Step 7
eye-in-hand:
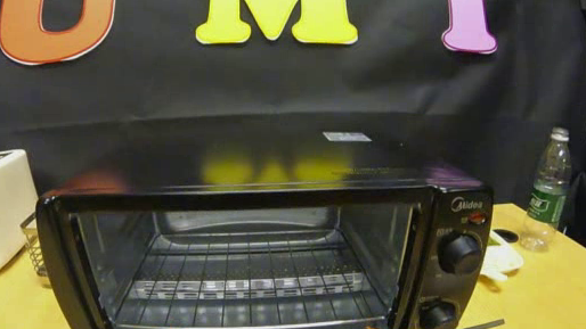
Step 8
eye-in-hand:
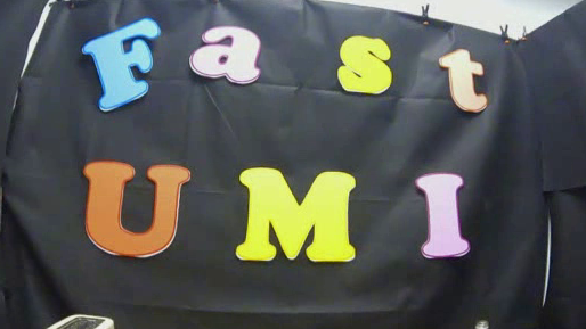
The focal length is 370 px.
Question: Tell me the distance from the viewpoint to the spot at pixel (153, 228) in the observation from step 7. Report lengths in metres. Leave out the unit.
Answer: 0.391

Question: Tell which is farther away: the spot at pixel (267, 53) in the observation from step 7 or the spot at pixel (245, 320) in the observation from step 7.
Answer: spot at pixel (267, 53) in the observation from step 7

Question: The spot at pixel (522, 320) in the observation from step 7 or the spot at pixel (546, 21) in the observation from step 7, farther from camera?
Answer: spot at pixel (546, 21) in the observation from step 7

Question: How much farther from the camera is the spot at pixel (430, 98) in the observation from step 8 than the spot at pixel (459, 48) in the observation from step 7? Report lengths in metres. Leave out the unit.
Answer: 0.400

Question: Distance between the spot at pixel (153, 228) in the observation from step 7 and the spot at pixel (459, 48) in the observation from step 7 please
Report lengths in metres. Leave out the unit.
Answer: 0.720

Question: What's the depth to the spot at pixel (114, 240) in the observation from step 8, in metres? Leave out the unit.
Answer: 0.865

